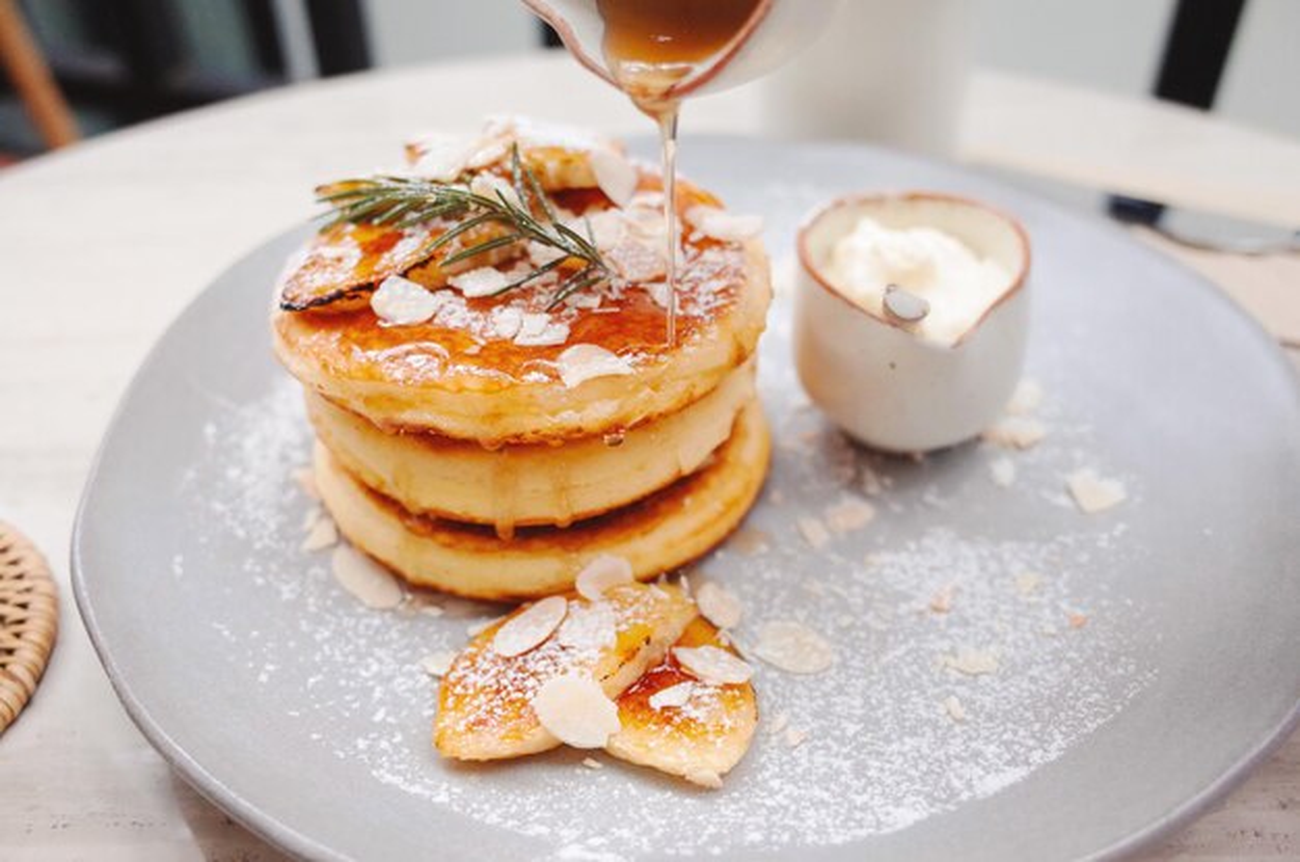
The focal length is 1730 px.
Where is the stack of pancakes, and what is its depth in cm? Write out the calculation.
Position in the image: (534, 391)
Edge pixels: (310, 408), (750, 370)
Apparent size = √((750 - 310)² + (408 - 370)²) = 442 px
Physical size ≈ 9.3 cm
Distance = focal length · physical size / apparent size = 1730 · 9.3 / 442 = 36.4 cm
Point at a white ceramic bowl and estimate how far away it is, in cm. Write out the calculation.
Position in the image: (898, 358)
Edge pixels: (902, 451), (916, 192)
Apparent size = √((916 - 902)² + (451 - 192)²) = 259 px
Physical size ≈ 6.0 cm
Distance = focal length · physical size / apparent size = 1730 · 6.0 / 259 = 40.1 cm
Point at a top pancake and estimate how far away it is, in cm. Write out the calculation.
Position in the image: (518, 327)
Edge pixels: (277, 347), (767, 306)
Apparent size = √((767 - 277)² + (347 - 306)²) = 492 px
Physical size ≈ 10.1 cm
Distance = focal length · physical size / apparent size = 1730 · 10.1 / 492 = 35.5 cm
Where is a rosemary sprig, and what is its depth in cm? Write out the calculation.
Position in the image: (470, 217)
Edge pixels: (316, 190), (609, 266)
Apparent size = √((609 - 316)² + (266 - 190)²) = 303 px
Physical size ≈ 6.5 cm
Distance = focal length · physical size / apparent size = 1730 · 6.5 / 303 = 37.1 cm
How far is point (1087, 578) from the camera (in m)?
0.375
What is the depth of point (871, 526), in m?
0.394
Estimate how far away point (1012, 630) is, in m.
0.364
